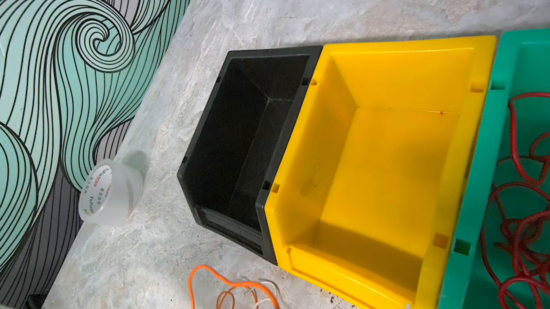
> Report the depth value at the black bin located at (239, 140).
around 33.3 centimeters
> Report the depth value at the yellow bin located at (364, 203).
around 25.0 centimeters
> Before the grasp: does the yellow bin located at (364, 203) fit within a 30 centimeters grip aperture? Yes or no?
yes
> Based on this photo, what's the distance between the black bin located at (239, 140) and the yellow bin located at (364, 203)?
around 16.2 centimeters
